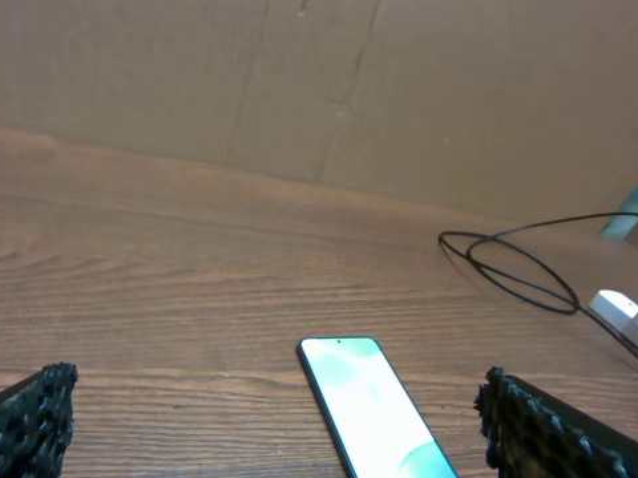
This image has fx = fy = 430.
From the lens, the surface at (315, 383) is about 32.2 centimeters away.
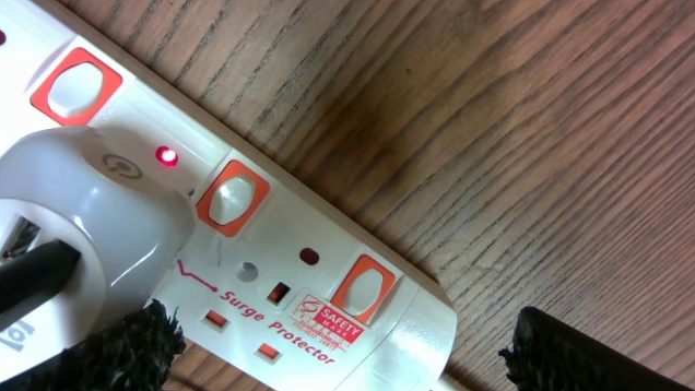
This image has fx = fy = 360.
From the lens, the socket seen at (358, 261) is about 12.3 centimeters away.
